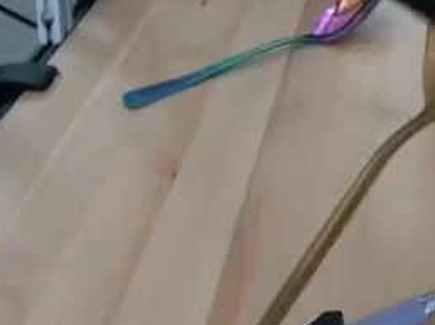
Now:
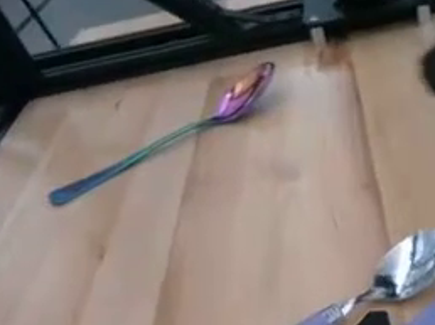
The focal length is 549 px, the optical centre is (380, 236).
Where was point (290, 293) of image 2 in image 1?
[382, 264]
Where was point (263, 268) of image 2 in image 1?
[353, 227]
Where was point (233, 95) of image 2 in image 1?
[337, 10]
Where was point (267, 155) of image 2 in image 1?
[367, 89]
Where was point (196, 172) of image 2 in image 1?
[285, 96]
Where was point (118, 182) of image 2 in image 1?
[199, 93]
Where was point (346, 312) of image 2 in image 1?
out of view
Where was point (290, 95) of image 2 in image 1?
[399, 20]
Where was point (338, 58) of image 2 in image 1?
out of view
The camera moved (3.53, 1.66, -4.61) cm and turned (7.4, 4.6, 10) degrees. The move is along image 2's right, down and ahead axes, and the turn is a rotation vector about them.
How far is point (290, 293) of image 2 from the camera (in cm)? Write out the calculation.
In image 1: (382, 264)
Lens distortion: small
With the camera's turn undone = (382, 264) rotated by (-7.4, -4.6, -10) degrees = (349, 339)
Disparity in x = 349 - 290 = 59 px
Pixels from centre = 349 - 380 = -31 px
Depth = (focal length * move right - pixels from centre * move ahead) / disparity = (549 * 3.53 - (-31) * (-4.61)) / 59 = (1937.97 - 142.91) / 59 = 1795.06 / 59 = 30.4 cm
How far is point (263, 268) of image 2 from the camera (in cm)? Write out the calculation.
In image 1: (353, 227)
Lens distortion: small
With the camera's turn undone = (353, 227) rotated by (-7.4, -4.6, -10) degrees = (313, 307)
Disparity in x = 313 - 263 = 50 px
Pixels from centre = 313 - 380 = -67 px
Depth = (focal length * move right - pixels from centre * move ahead) / disparity = (549 * 3.53 - (-67) * (-4.61)) / 50 = (1937.97 - 308.87) / 50 = 1629.1 / 50 = 32.6 cm
